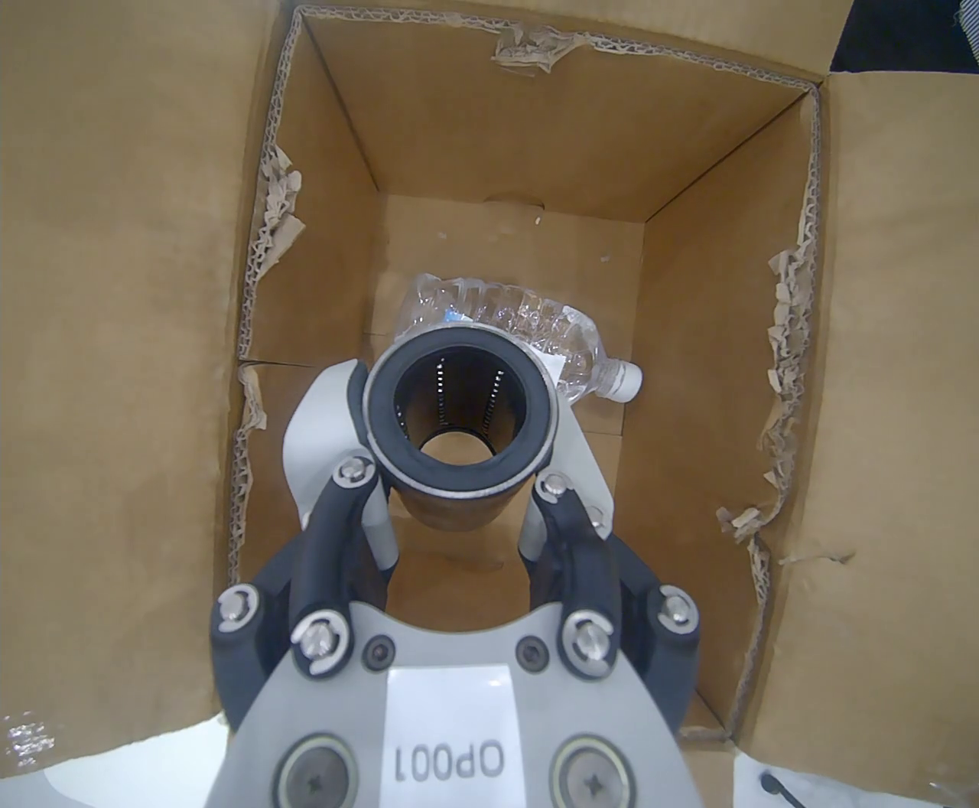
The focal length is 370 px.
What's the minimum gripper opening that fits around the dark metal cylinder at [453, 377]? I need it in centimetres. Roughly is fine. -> 5 cm
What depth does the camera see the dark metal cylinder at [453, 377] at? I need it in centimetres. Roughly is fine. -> 12 cm
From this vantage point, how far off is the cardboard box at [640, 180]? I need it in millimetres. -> 236 mm
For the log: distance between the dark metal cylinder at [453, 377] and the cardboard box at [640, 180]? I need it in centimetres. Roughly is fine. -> 21 cm
